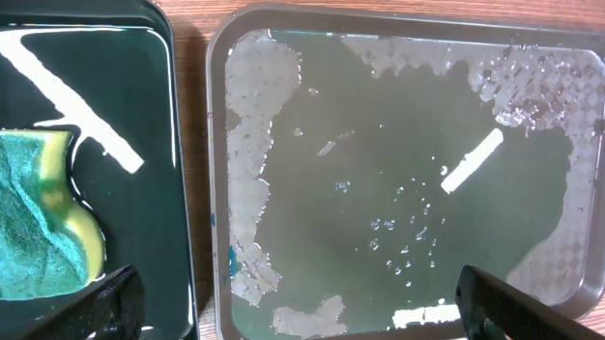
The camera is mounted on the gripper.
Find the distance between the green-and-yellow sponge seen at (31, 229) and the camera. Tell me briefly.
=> About 201 millimeters from the camera.
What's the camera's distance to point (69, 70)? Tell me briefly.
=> It's about 220 millimeters away.
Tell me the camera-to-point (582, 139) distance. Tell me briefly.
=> Depth: 319 millimeters.
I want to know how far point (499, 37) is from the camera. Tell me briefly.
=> It's about 283 millimeters away.
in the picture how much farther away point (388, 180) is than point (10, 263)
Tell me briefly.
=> Close to 82 millimeters.
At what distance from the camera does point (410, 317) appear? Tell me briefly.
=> It's roughly 304 millimeters from the lens.
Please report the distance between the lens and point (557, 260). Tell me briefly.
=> About 333 millimeters from the camera.
